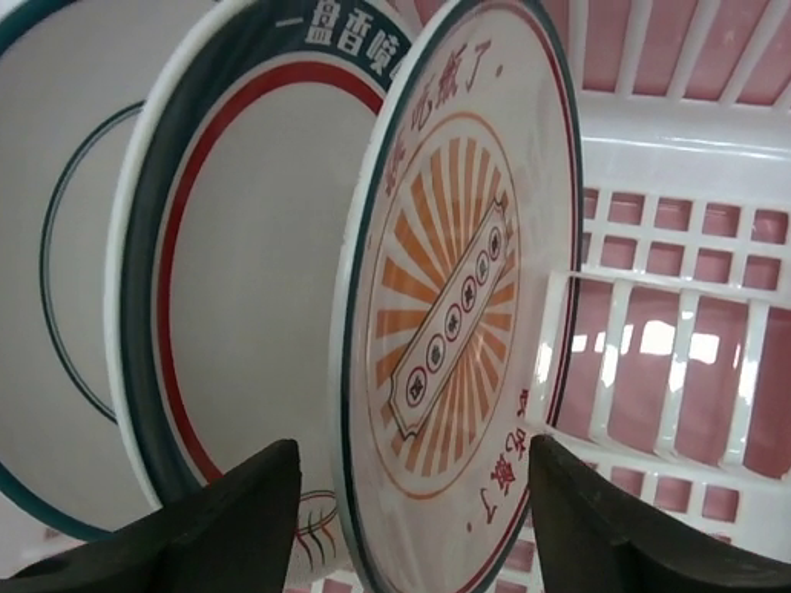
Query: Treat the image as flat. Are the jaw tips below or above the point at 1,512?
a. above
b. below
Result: a
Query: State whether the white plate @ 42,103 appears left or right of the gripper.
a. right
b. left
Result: b
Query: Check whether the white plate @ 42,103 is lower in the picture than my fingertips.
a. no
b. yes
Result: a
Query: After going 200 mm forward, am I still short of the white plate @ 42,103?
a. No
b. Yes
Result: a
